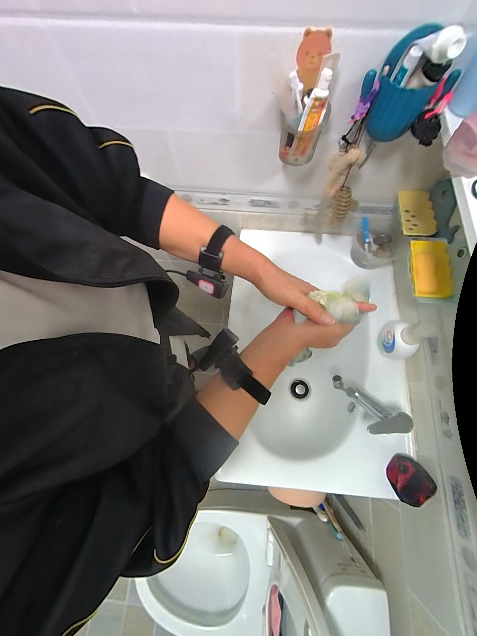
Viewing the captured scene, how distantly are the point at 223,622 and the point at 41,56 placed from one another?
1.57 metres

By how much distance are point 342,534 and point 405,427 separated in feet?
1.80

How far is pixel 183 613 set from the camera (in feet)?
2.71

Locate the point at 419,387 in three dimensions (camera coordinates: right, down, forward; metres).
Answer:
(0.440, 0.170, 0.577)

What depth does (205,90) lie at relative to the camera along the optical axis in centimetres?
43.4

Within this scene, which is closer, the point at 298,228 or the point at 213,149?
the point at 213,149

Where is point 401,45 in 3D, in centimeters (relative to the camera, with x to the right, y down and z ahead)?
(24.4, -40.8, 35.6)

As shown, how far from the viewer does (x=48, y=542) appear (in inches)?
6.67

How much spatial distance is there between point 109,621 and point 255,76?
2.07 metres

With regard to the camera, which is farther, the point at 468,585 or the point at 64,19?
the point at 468,585

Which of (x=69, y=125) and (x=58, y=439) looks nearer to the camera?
(x=58, y=439)

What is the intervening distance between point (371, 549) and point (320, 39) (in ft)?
3.97

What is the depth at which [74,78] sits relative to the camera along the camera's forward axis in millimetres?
437

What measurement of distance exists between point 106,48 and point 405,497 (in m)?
1.02

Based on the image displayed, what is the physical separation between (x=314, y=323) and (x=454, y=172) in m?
0.32

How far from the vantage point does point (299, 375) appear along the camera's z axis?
31.21 inches

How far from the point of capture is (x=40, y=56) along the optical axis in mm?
413

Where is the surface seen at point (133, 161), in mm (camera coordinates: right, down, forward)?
(-139, -208, 315)

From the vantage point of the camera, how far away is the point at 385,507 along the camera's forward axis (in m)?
0.73

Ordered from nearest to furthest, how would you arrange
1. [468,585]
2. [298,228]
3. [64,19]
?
[64,19]
[468,585]
[298,228]

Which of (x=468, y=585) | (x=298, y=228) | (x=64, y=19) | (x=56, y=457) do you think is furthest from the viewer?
(x=298, y=228)

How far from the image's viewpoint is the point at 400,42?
13.96 inches

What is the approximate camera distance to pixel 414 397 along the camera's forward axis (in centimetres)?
58.5
